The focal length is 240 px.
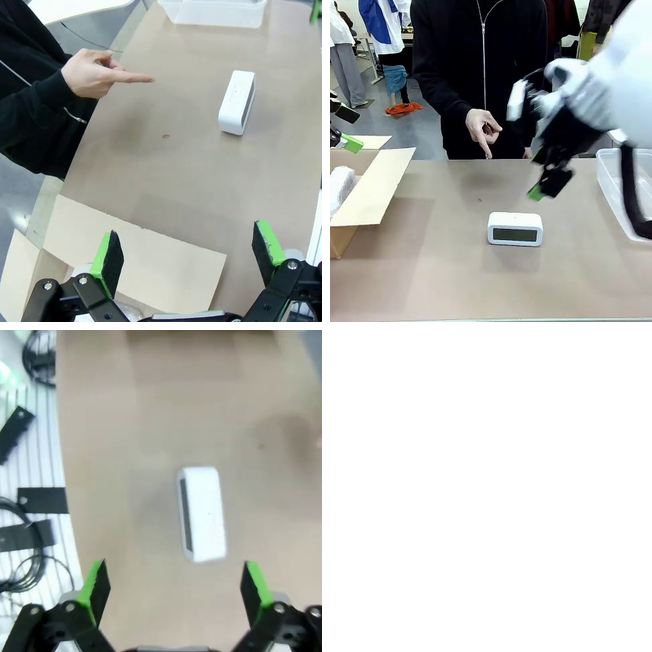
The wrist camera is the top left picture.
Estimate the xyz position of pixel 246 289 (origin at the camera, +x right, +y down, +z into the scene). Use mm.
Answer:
(159, 243, 395)

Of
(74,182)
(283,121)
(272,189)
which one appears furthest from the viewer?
(74,182)

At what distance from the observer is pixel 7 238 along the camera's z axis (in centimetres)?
172.6

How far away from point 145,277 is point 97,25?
2577 mm

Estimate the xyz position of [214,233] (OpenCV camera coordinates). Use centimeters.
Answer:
(10.4, 14.2, 45.5)

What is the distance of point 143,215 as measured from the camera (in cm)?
51.4

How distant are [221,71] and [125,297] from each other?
0.581 m

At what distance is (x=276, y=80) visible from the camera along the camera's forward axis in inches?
20.73

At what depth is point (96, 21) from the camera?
226.2cm

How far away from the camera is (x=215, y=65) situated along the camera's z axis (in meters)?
0.596

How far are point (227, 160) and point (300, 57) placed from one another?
0.357 m

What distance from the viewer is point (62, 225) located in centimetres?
43.8

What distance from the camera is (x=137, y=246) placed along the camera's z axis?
0.377 metres

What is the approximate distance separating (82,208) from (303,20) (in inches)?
31.30

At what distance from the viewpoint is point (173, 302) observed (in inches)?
13.07

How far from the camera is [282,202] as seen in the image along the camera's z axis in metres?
0.431

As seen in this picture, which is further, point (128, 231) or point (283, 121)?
point (283, 121)

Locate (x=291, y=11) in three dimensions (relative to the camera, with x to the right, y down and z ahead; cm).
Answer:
(41.1, -48.1, 59.1)

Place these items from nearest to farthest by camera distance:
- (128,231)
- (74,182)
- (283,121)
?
(128,231) < (283,121) < (74,182)

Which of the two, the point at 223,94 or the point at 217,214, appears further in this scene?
the point at 223,94

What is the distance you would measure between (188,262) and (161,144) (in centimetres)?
29.3

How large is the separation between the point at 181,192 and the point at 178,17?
53.7 centimetres

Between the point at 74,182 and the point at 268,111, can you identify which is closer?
the point at 268,111
